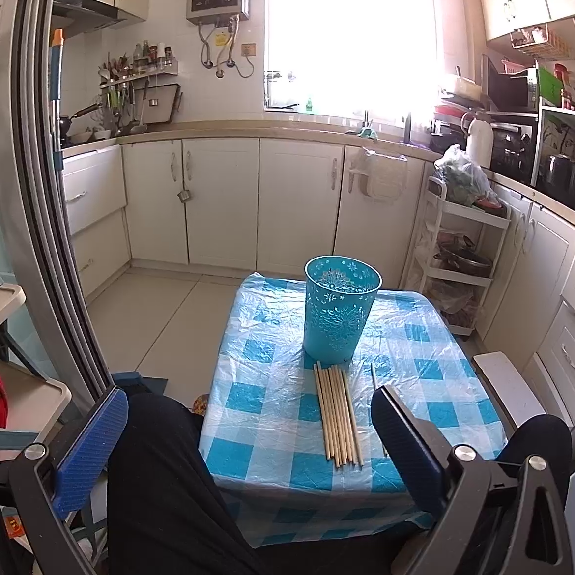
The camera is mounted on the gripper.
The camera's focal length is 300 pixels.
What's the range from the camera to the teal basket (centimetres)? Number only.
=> 54.2
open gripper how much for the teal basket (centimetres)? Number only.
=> 10.7
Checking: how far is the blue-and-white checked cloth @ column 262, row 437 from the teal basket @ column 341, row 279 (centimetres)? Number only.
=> 31.5
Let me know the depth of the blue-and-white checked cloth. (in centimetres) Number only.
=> 39.2
